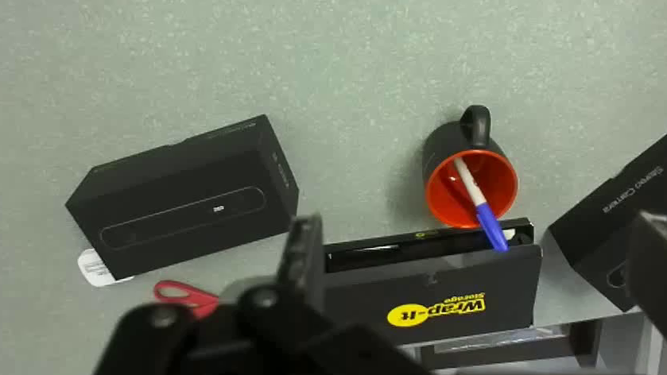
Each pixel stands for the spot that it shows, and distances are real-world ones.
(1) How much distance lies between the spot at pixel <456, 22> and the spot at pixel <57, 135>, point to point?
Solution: I get 16.8in.
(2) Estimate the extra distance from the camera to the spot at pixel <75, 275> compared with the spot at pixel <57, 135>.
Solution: 3.9in farther.
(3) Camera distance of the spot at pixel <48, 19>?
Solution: 21.9in or so.
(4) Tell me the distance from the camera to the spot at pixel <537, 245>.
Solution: 24.8in, roughly.
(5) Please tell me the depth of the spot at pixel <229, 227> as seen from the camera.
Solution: About 23.2in from the camera.
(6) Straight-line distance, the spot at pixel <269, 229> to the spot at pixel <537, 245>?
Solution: 11.4in
